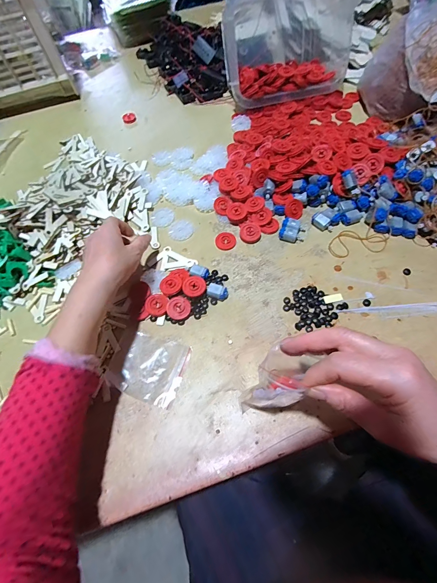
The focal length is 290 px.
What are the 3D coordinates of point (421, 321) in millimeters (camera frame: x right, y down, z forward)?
(261, 39, 373)

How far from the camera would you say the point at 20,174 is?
22.58 inches

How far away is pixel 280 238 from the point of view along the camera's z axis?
1.481 ft

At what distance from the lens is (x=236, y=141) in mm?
563

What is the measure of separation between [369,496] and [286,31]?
90.3cm

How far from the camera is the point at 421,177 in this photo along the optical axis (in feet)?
1.387

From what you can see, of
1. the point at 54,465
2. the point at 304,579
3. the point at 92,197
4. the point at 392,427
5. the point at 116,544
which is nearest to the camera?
the point at 392,427

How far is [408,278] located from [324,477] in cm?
33.8

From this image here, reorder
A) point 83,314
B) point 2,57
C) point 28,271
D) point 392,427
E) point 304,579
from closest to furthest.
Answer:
1. point 392,427
2. point 83,314
3. point 304,579
4. point 28,271
5. point 2,57

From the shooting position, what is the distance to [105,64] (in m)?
0.755

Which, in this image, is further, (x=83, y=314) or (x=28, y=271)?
(x=28, y=271)

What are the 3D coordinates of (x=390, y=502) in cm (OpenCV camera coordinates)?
(25.6, 31.5, 43.2)

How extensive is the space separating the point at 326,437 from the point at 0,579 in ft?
0.939

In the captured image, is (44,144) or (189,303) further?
(44,144)

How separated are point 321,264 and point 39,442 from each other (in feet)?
1.282

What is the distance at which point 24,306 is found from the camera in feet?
1.388

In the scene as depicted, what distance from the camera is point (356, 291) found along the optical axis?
403mm

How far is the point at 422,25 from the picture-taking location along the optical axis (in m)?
0.481

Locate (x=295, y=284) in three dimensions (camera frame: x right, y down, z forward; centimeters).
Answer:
(11.0, -1.0, 41.5)

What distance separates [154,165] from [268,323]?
1.227 feet

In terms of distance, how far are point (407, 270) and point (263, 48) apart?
1.920ft

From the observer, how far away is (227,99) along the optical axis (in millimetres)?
644

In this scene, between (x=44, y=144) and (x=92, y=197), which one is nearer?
(x=92, y=197)
